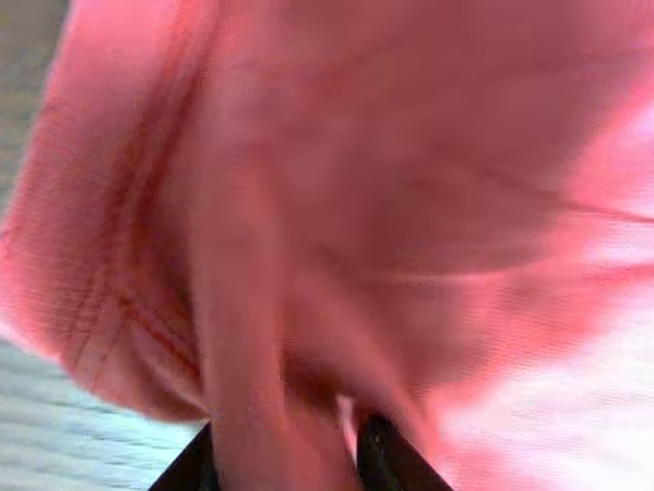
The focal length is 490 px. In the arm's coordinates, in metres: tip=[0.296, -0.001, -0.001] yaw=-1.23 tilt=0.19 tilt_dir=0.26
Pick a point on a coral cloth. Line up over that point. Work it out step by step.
Coral cloth: pixel (396, 208)
Spot straight below the gripper: (294, 440)
Error right in the image ≈ 0.019 m
Error up in the image ≈ 0.045 m
Image right, in the arm's axes = (cos(yaw), sin(yaw)) = (cos(-1.23), sin(-1.23)) = (0.334, -0.942)
Image up, in the arm's axes = (-sin(yaw), cos(yaw)) = (0.942, 0.334)
Move = error right × image right + error up × image up = 0.019 × (0.334, -0.942) + 0.045 × (0.942, 0.334) = (0.049, -0.003) m
New position = tip + move = (0.296, -0.001) + (0.049, -0.003) = (0.345, -0.004) m
Distance to move = √(0.049² + (-0.003)²) = 0.049 m
Already lined up (within 0.02 m)? 0.049 ≥ 0.02, so no
